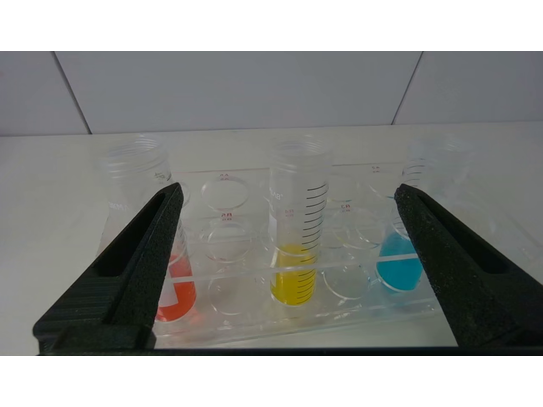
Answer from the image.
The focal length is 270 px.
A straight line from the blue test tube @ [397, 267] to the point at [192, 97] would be 28 cm long.
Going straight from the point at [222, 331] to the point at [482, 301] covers 16 cm.
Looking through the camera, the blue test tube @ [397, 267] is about 19 cm away.
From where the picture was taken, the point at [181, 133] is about 34 cm away.
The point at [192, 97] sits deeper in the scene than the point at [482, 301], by 25 cm.
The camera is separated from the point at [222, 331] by 19 cm.
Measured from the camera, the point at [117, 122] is 33 cm away.
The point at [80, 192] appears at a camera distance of 27 cm.
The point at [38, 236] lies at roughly 23 cm from the camera.
